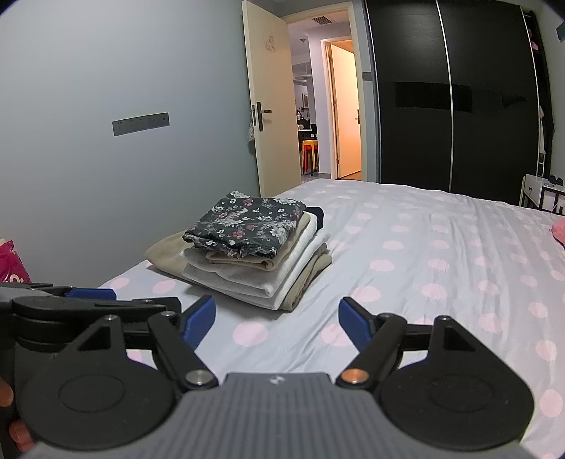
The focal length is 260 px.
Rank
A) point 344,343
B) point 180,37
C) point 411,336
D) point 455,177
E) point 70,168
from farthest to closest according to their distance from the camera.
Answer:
point 455,177
point 180,37
point 70,168
point 344,343
point 411,336

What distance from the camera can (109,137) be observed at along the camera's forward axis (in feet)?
3.966

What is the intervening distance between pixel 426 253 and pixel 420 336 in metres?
0.719

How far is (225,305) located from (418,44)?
2327mm

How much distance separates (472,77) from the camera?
1.348 m

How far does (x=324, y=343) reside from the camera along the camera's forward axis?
441mm

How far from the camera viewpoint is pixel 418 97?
169.8 cm

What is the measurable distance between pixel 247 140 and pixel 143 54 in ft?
3.712

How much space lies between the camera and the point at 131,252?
4.752ft

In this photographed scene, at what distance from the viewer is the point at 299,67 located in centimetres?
346.2

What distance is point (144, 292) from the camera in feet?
2.031

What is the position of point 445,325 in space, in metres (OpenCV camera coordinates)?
(0.055, 0.030, 0.074)

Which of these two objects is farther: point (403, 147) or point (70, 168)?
point (403, 147)

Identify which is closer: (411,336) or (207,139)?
(411,336)

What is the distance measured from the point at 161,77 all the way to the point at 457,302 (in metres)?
1.922

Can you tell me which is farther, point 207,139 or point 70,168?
point 207,139

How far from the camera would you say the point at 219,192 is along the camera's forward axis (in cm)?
193.9

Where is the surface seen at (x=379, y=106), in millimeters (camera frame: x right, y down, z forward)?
(818, -1135, 1925)

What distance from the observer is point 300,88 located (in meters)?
3.668

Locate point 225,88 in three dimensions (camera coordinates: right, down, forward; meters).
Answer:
(-0.462, -1.181, 1.781)

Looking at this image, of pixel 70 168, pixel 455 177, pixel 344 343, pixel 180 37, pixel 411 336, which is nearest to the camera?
pixel 411 336

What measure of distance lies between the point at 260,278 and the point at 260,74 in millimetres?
2049

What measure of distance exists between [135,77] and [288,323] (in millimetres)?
1672
